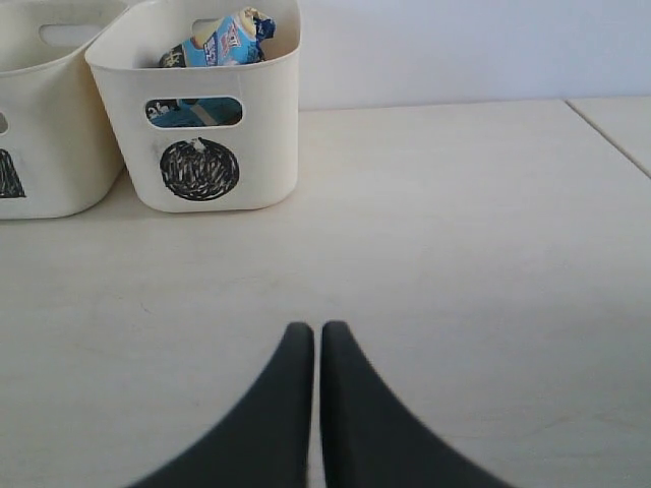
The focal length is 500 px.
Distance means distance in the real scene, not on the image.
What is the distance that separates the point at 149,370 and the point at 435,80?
500 millimetres

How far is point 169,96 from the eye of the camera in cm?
39.6

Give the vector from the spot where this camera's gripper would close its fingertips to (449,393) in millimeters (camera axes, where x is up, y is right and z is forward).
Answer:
(-74, 78, 194)

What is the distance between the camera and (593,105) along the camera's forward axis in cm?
66.8

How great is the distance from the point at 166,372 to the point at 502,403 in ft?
0.70

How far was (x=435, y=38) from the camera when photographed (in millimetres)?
621

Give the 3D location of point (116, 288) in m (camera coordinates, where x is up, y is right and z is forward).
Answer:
(-0.051, -0.163, 0.397)

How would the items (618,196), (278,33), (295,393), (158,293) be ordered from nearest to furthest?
(295,393) < (158,293) < (618,196) < (278,33)

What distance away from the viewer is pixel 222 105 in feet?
1.55

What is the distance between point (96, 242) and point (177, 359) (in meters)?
0.17

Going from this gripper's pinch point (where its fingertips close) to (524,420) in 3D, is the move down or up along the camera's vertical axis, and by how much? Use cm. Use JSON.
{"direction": "down", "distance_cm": 8.5}

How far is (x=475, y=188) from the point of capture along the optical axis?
0.51 metres

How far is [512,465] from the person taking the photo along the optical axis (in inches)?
10.92

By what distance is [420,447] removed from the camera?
0.225 feet

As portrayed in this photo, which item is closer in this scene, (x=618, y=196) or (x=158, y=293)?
(x=158, y=293)

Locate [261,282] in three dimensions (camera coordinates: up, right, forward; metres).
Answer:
(-0.047, -0.050, 0.399)

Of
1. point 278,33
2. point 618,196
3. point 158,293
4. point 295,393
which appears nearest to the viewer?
point 295,393

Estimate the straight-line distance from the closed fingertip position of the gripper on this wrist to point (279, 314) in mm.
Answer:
255

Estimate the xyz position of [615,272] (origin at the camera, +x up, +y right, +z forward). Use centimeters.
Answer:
(-4.0, 23.1, 40.1)

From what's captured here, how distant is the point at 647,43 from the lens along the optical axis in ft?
2.08

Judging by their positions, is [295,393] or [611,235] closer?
[295,393]

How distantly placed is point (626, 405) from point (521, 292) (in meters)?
0.10

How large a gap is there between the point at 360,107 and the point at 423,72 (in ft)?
0.30

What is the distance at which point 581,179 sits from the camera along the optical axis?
0.52 metres

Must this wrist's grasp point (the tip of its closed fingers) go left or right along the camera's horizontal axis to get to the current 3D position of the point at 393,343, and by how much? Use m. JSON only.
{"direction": "right", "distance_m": 0.048}

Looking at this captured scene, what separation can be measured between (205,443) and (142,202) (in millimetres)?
461

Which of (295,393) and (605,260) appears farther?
(605,260)
